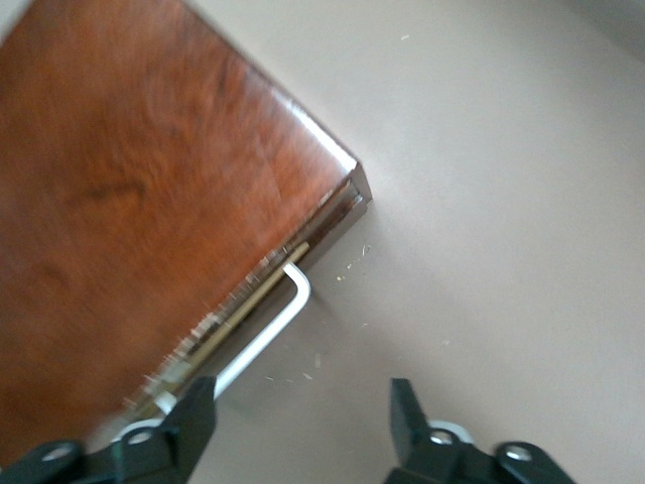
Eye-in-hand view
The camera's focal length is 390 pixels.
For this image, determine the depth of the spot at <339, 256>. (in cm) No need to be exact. 46 cm
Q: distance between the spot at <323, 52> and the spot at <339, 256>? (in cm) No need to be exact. 24 cm
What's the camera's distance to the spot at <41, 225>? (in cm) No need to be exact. 28 cm
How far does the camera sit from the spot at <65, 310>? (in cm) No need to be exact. 28 cm
